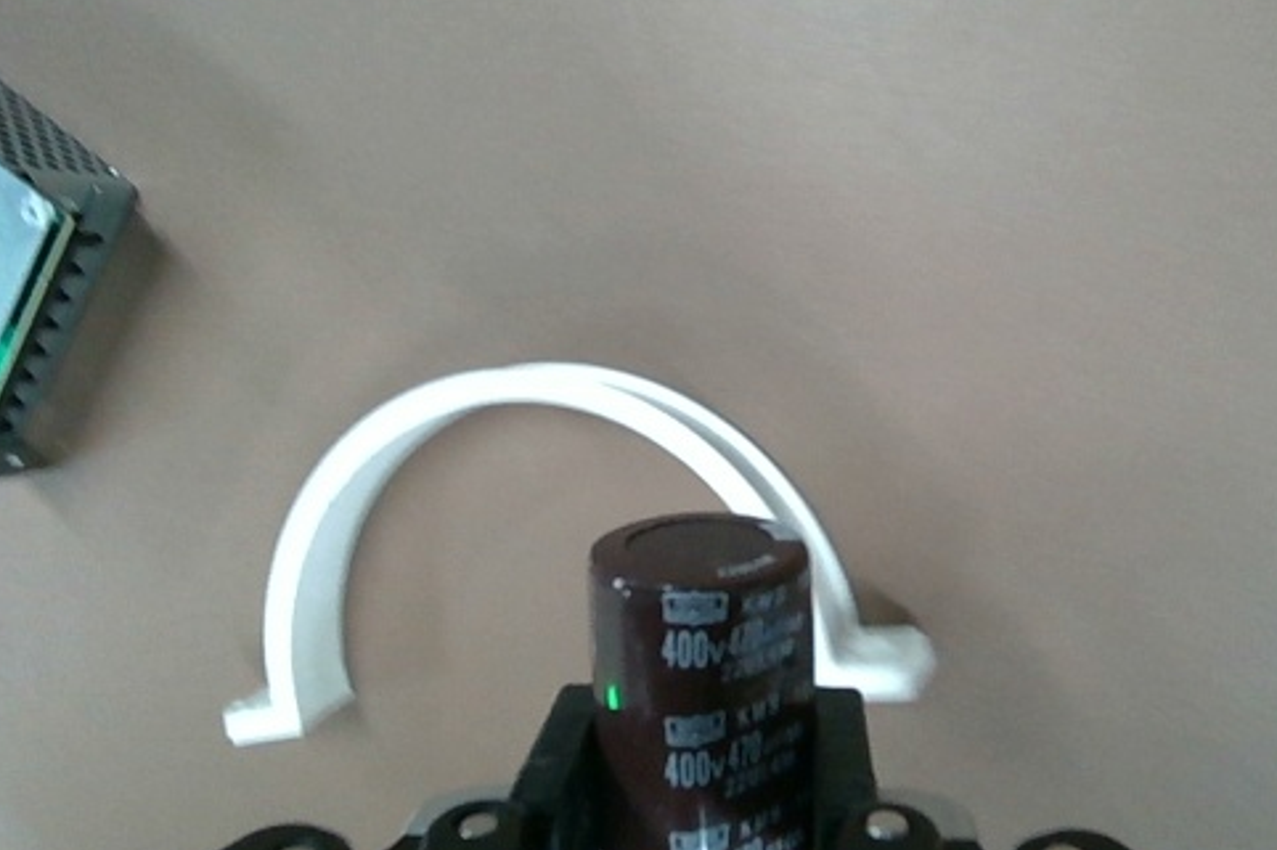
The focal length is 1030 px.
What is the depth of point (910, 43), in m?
0.245
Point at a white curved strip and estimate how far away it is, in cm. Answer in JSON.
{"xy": [883, 660], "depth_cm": 24.5}
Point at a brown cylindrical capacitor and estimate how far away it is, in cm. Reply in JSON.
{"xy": [700, 594], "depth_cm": 12.7}
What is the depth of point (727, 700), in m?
0.131
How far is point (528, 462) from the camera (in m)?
0.283
